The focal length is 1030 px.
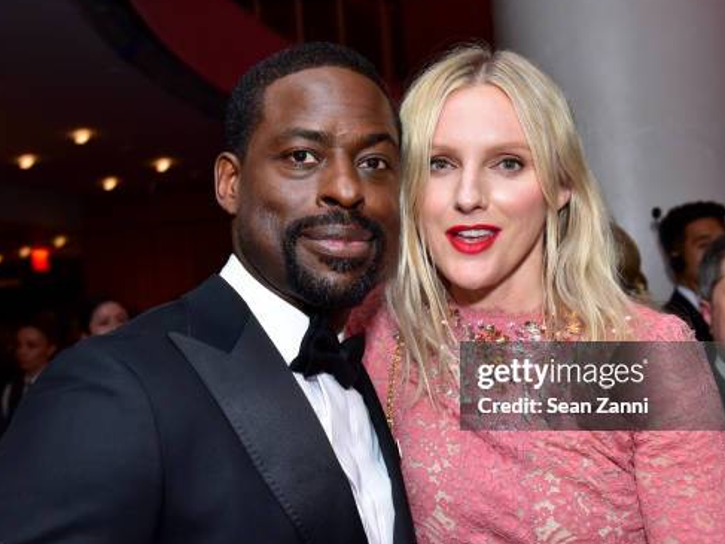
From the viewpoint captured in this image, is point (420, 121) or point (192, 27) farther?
point (192, 27)

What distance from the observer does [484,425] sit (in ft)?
5.06

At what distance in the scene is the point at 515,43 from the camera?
13.4 feet

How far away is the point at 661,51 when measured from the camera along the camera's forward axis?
3.74m

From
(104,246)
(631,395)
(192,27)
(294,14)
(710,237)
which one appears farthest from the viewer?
(104,246)

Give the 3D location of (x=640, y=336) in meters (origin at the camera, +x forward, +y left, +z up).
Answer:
(1.50, -0.41, -0.09)

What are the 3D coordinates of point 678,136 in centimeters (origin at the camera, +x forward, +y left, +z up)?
(373, -115, 49)

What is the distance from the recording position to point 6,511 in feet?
3.39

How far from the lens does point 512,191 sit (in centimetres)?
157

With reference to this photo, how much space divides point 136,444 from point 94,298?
4.02 meters

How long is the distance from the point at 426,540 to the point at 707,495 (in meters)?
0.40

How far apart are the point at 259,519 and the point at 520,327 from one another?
64 cm

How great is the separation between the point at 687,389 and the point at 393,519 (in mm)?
461

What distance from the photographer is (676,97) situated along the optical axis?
3.73 m

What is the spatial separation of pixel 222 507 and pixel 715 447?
2.26 ft

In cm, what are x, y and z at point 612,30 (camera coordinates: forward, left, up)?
(376, -92, 88)

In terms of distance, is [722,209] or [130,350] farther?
[722,209]

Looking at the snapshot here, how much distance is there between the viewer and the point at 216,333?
1255 millimetres

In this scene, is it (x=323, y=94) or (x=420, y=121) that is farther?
(x=420, y=121)

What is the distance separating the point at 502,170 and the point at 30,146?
7.12m

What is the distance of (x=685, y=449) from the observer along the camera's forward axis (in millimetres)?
1386

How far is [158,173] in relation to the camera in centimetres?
956

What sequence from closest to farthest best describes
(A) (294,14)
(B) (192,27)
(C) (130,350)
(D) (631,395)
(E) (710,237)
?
1. (C) (130,350)
2. (D) (631,395)
3. (E) (710,237)
4. (B) (192,27)
5. (A) (294,14)
